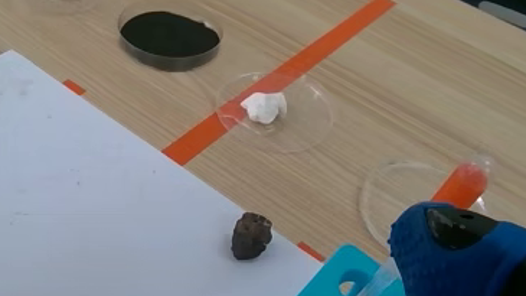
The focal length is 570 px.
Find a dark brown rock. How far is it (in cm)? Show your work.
Location: (251, 238)
Opposite edges: (251, 212), (251, 259)
Size in the image = 259 - 212 = 47 px
Real size ≈ 2.8 cm
Depth = focal length · real size / size in the image = 570 · 2.8 / 47 = 34.0 cm
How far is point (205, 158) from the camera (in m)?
0.399
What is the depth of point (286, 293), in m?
0.336
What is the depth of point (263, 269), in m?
0.346
